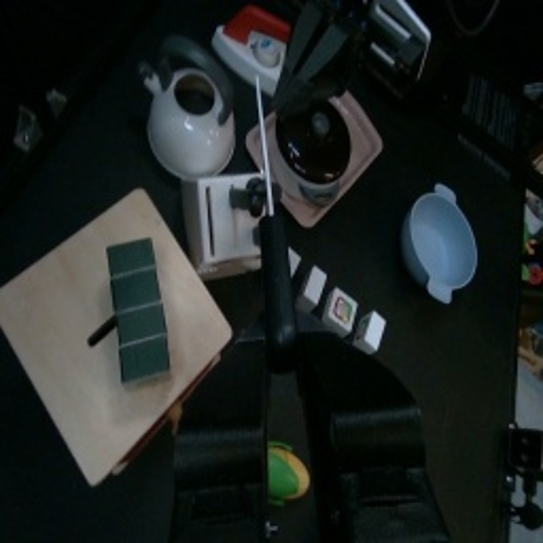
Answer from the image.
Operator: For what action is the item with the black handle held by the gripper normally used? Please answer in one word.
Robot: Cutting
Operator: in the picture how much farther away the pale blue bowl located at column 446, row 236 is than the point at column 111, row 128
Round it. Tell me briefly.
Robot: My estimate is 8 cm.
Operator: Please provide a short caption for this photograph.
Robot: Robot gripper holding a knife above kitchen items
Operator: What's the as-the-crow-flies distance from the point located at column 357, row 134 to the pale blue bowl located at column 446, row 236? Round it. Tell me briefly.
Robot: It comes to 19 cm.
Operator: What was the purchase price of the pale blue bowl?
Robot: The price of the bowl cannot be determined from the photograph.
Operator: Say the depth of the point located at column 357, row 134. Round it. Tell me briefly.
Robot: I'd say 56 cm.
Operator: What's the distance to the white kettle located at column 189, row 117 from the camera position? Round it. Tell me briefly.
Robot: About 41 cm from the camera.
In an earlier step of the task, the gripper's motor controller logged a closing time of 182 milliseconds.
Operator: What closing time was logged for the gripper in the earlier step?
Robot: 182 milliseconds
